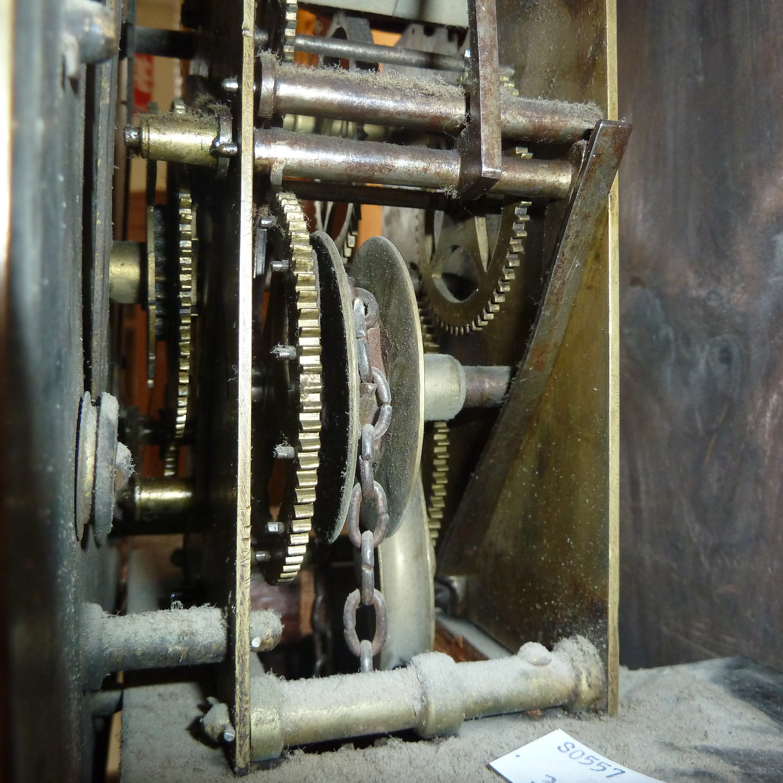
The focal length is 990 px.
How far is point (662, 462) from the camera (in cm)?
24.5
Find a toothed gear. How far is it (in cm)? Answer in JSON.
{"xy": [299, 391], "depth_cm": 16.1}
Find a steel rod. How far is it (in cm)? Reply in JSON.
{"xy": [422, 697], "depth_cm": 16.7}
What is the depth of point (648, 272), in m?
0.249
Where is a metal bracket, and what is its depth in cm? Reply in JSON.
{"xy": [541, 346], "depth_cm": 19.2}
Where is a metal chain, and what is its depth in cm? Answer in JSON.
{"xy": [369, 486], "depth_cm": 17.1}
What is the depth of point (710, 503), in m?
0.228
